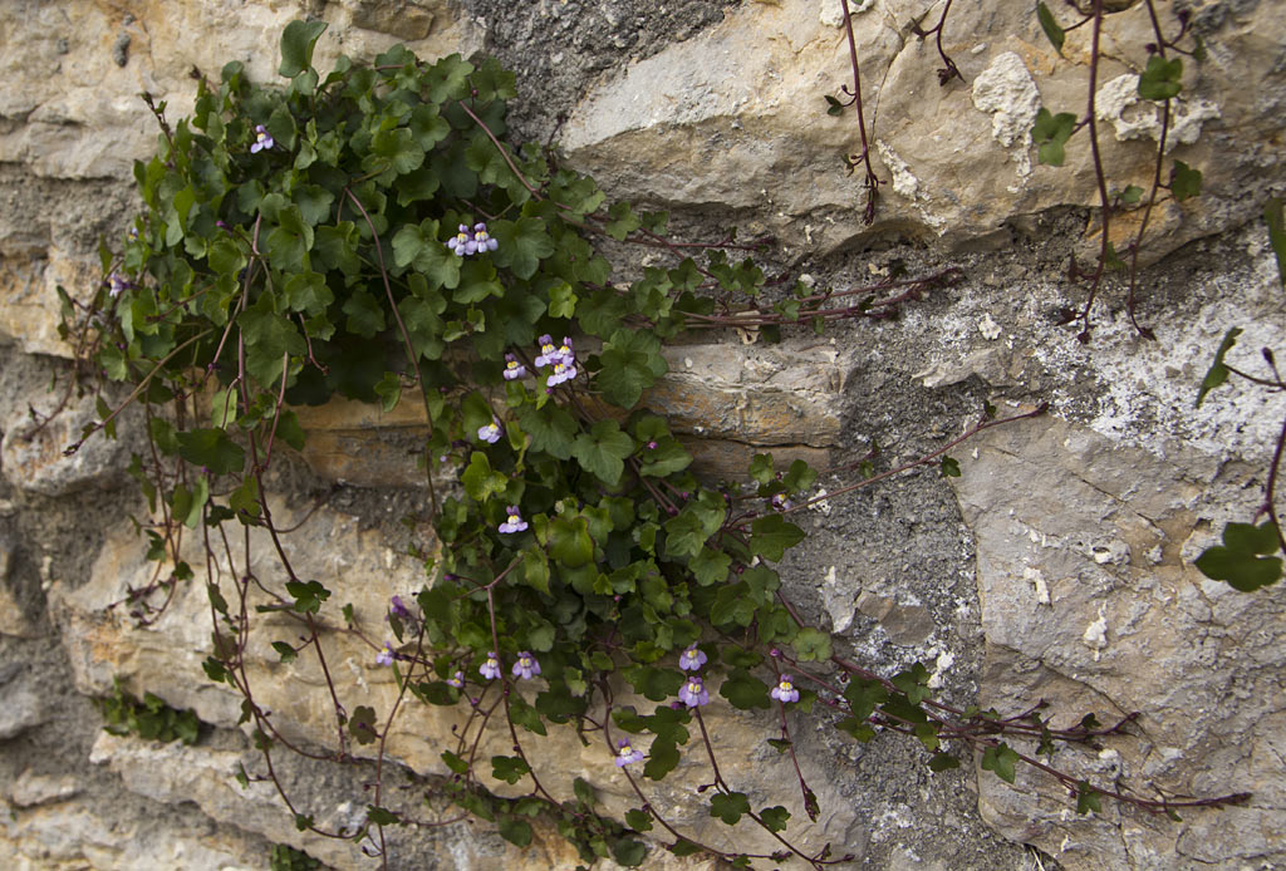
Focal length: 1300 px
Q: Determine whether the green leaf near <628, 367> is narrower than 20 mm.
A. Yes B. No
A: B
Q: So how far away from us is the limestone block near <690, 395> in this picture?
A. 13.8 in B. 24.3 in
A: B
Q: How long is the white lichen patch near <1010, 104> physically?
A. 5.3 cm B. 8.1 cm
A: A
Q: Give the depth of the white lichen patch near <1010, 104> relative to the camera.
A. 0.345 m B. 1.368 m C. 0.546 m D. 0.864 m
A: C
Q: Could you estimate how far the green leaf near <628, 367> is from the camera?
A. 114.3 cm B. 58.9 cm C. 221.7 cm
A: B
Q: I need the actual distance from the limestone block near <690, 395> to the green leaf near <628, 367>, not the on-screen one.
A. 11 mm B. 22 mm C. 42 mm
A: C
